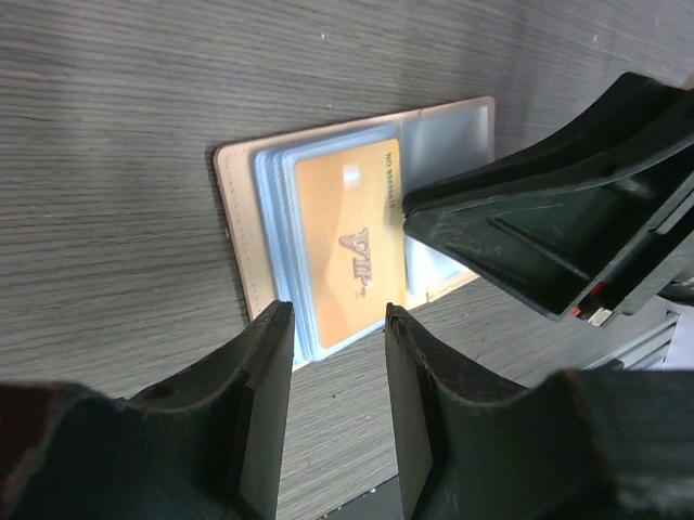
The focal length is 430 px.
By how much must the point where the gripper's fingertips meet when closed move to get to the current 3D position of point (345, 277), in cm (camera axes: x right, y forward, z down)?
(0.2, 4.5, -1.1)

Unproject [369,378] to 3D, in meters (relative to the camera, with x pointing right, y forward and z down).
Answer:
(0.012, 0.237, 0.065)

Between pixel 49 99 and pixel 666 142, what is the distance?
20.0 centimetres

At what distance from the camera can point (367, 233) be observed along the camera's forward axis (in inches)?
7.72

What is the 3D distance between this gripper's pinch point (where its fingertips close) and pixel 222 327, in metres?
0.054

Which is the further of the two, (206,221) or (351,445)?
(351,445)

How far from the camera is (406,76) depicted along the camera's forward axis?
0.195 m

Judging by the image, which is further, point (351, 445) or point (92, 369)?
point (351, 445)

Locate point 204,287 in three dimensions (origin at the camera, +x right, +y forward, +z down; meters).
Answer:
(-0.055, 0.164, 0.010)

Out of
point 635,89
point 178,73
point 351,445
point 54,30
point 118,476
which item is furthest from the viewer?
point 351,445

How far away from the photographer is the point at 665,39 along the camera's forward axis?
0.346m

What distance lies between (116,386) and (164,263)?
0.158 ft

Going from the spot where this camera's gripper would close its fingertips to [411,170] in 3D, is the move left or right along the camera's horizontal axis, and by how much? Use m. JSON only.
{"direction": "right", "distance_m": 0.034}

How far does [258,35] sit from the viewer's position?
15.0cm

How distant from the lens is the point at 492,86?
233 millimetres

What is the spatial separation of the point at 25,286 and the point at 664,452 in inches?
6.14

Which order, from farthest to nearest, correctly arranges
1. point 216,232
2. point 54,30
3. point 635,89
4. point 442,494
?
point 635,89 > point 216,232 > point 54,30 > point 442,494

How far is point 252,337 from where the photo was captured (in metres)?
0.109

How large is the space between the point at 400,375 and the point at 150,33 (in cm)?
12.6

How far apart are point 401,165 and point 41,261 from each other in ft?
0.482

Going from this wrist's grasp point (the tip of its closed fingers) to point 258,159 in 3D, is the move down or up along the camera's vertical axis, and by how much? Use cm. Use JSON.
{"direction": "up", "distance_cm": 5.7}

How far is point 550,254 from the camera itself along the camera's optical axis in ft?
0.593

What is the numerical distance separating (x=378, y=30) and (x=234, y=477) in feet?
0.577

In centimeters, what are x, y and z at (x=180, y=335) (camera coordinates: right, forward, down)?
(-6.4, 16.3, 2.8)

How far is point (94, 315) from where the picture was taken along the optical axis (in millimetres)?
142

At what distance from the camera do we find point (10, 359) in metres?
0.131

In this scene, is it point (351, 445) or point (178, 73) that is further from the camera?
point (351, 445)
